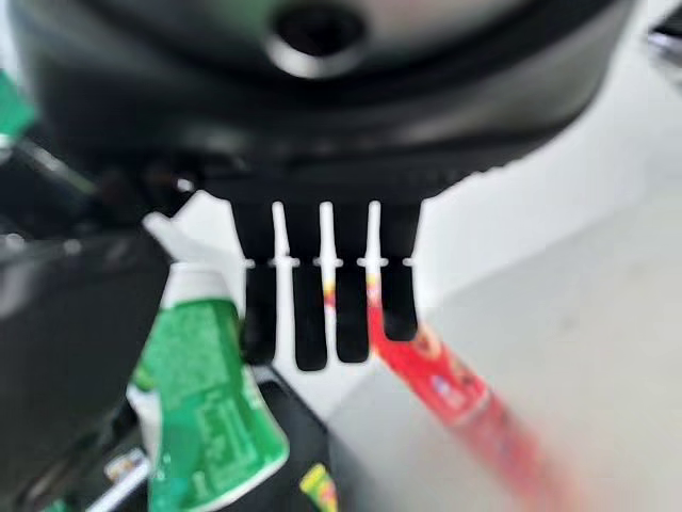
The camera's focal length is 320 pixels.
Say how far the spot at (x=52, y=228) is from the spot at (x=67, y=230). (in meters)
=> 0.006 m.
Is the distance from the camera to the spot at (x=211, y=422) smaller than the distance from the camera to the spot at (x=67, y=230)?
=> Nope.
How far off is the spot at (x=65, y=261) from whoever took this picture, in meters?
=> 0.052 m.
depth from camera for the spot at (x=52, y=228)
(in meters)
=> 0.066 m.
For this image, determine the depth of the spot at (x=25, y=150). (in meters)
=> 0.067 m.
